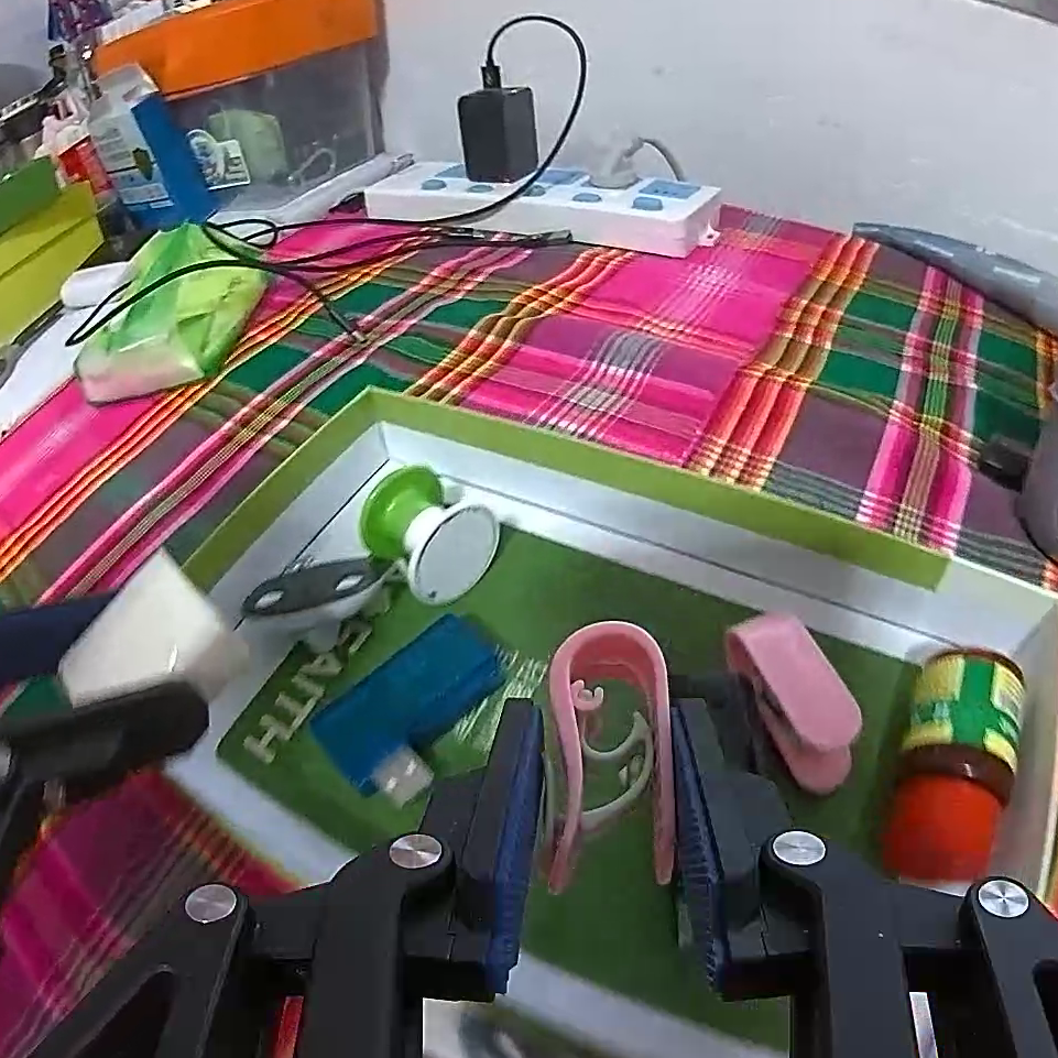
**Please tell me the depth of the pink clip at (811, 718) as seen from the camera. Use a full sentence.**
The z-distance from the camera to the pink clip at (811, 718) is 15.1 centimeters.

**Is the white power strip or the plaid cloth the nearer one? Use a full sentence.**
Weighing the white power strip against the plaid cloth for camera distance, the nearer is the plaid cloth.

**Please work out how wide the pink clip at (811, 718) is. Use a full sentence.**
The width of the pink clip at (811, 718) is 2.1 centimeters.

